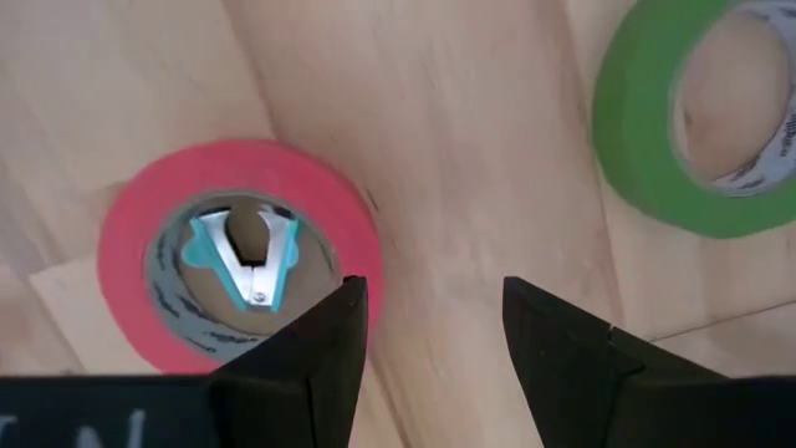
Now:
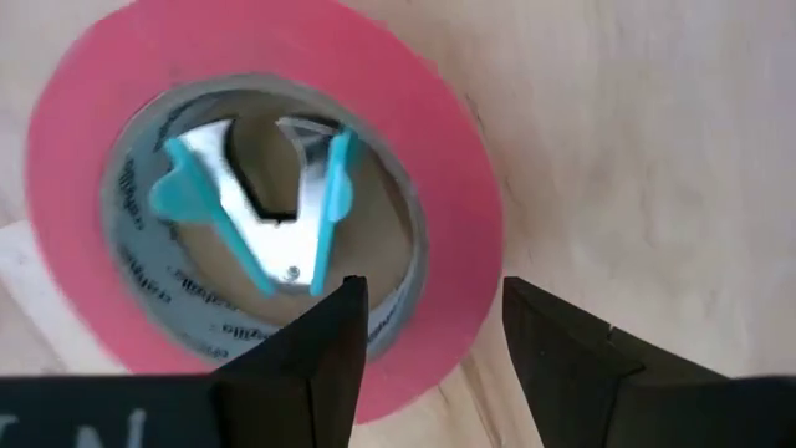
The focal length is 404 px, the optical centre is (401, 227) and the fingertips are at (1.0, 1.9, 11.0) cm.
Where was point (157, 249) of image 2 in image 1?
[170, 282]
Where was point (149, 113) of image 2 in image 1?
[183, 206]
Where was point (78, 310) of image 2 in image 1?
[119, 321]
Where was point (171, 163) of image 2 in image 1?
[193, 232]
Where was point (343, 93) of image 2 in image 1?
[298, 200]
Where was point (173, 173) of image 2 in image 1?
[194, 239]
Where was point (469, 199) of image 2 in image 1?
[366, 257]
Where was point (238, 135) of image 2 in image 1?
[230, 218]
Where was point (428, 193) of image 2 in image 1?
[342, 254]
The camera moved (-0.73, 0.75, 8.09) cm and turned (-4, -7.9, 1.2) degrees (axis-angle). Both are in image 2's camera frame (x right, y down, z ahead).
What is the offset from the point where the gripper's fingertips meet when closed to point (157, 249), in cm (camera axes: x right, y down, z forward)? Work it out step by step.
In image 1: (170, 282)
Lens distortion: small
Corrected for the turn = (170, 282) rotated by (4, 7.9, -1.2) degrees = (241, 255)
Disparity in x = 241 - 157 = 84 px
Pixels from centre = 241 - 401 = -160 px
Depth = (focal length * move right - pixels from centre * move ahead) / disparity = (404 * (-0.73) - (-160) * 8.09) / 84 = (-294.92 - (-1294.4)) / 84 = 999.48 / 84 = 11.9 cm
Right of the camera = (x - centre x) * depth / focal length = (157 - 401) * 11.9 / 404 = -7.2 cm
Down from the camera = (y - centre y) * depth / focal length = (249 - 227) * 11.9 / 404 = 0.6 cm
From the fingertips = (right, down, depth) - fingertips = (-7.2, 0.6, 11.9) - (1.0, 1.9, 11.0) = (-8.2, -1.3, 0.9) cm
Between the fingers? no
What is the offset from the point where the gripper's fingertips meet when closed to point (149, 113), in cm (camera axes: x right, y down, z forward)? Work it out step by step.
In image 1: (183, 206)
Lens distortion: small
Corrected for the turn = (183, 206) rotated by (4, 7.9, -1.2) degrees = (249, 183)
Disparity in x = 249 - 149 = 100 px
Pixels from centre = 249 - 401 = -152 px
Depth = (focal length * move right - pixels from centre * move ahead) / disparity = (404 * (-0.73) - (-152) * 8.09) / 100 = (-294.92 - (-1229.68)) / 100 = 934.76 / 100 = 9.3 cm
Right of the camera = (x - centre x) * depth / focal length = (149 - 401) * 9.3 / 404 = -5.8 cm
Down from the camera = (y - centre y) * depth / focal length = (113 - 227) * 9.3 / 404 = -2.6 cm
From the fingertips = (right, down, depth) - fingertips = (-5.8, -2.6, 9.3) - (1.0, 1.9, 11.0) = (-6.8, -4.5, -1.7) cm
Between the fingers? no
